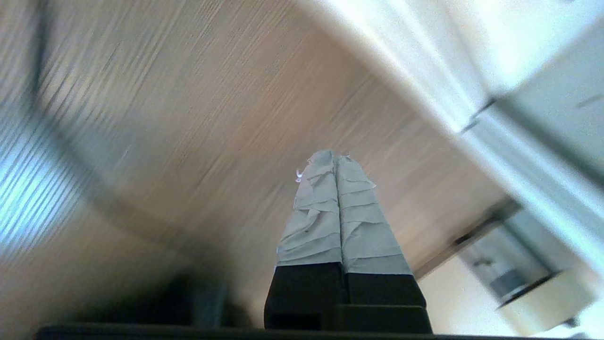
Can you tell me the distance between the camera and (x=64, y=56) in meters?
0.253

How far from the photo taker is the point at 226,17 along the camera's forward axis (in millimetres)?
299

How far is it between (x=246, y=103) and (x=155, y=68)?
0.116m

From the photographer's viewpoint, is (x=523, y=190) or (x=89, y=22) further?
(x=523, y=190)

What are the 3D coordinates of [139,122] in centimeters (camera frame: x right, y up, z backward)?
(-17.9, 5.6, -33.1)

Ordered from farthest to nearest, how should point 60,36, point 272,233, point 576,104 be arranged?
point 272,233
point 576,104
point 60,36

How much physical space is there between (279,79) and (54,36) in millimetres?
224

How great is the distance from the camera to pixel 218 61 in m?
0.328

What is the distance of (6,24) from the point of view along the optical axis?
0.223 meters

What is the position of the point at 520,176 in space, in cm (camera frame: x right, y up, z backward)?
(37.1, -0.4, -52.1)

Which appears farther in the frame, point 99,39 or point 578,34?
point 578,34

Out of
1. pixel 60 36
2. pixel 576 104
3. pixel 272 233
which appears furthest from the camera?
pixel 272 233

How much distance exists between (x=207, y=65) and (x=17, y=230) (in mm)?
290

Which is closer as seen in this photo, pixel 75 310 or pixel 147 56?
pixel 147 56

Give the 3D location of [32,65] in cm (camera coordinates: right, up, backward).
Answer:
(-22.2, 8.8, -24.7)

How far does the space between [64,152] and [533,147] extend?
66.8 cm

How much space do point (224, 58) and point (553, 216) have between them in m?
0.552

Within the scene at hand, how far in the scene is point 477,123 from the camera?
57.7 cm

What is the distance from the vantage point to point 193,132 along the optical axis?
37.7cm

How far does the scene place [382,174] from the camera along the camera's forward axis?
0.756m

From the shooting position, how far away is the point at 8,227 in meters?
0.339

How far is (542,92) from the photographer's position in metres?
0.534
